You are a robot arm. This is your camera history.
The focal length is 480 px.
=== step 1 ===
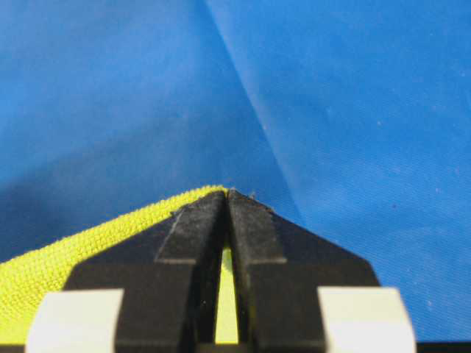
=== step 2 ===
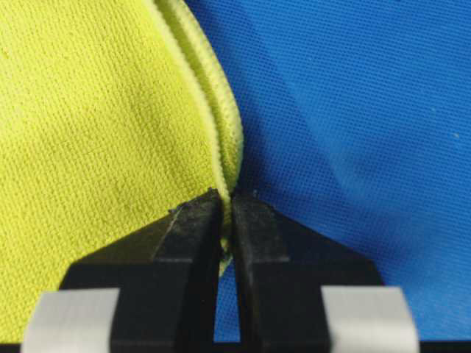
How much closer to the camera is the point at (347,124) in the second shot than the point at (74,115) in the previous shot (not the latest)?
0.118 meters
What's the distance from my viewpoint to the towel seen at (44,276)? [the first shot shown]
Approximately 0.162 meters
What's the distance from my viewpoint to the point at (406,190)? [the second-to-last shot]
Approximately 0.270 meters
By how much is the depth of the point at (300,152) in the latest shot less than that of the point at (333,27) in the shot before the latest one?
0.135 meters
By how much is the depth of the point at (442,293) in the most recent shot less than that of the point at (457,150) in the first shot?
0.122 meters
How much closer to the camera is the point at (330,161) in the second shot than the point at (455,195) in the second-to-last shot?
0.112 meters
